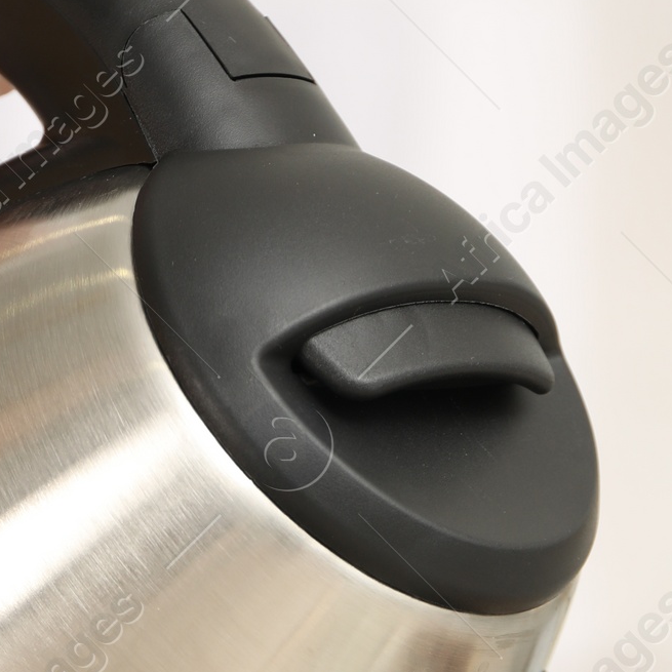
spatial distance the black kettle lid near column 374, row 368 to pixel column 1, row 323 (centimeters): 5.9
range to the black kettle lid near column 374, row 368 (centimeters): 42.9
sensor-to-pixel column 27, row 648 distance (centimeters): 44.3
